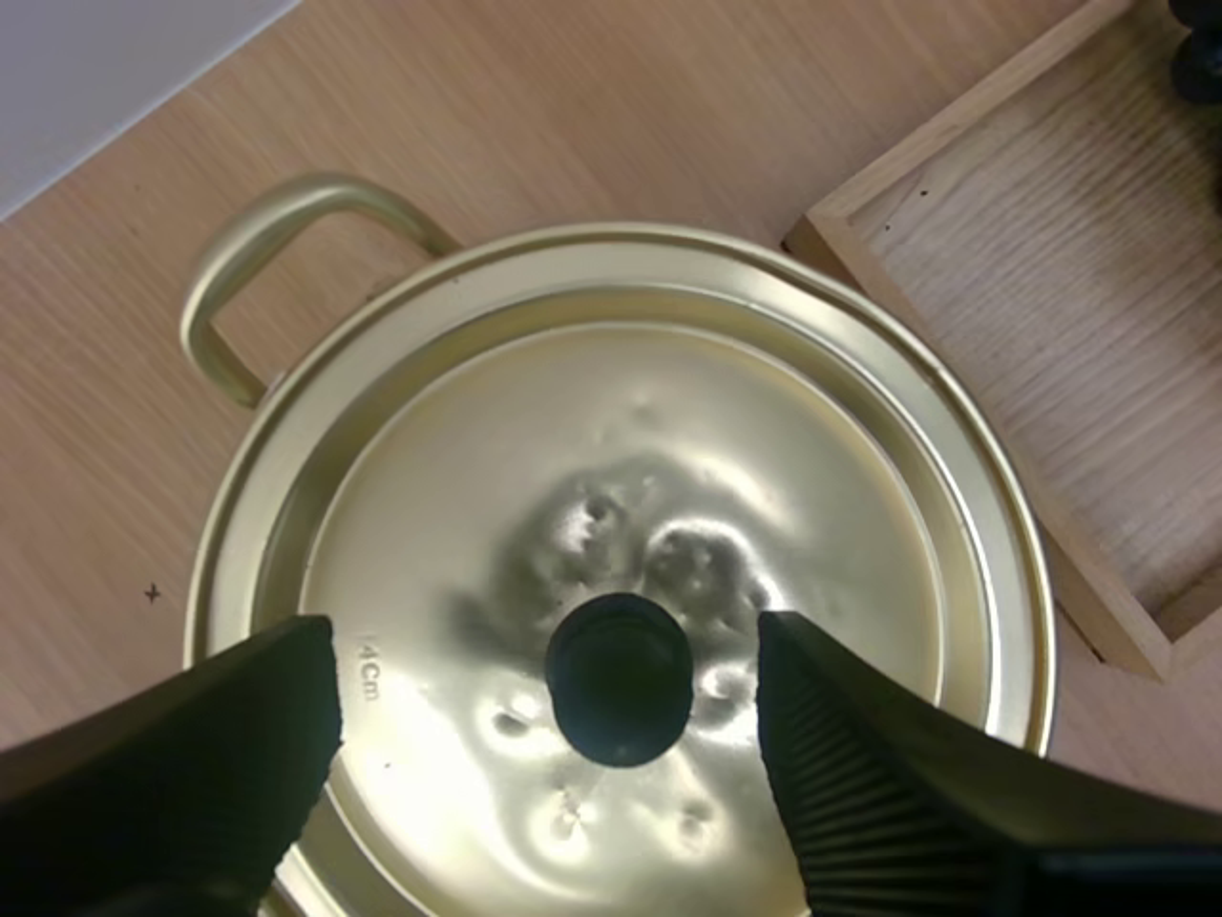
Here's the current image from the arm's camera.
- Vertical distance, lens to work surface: 22 cm.
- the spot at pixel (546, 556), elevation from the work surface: 7 cm.
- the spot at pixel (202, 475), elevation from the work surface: 0 cm.
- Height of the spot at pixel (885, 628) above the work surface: 7 cm.
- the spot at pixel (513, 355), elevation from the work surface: 7 cm.
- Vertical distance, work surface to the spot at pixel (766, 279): 8 cm.
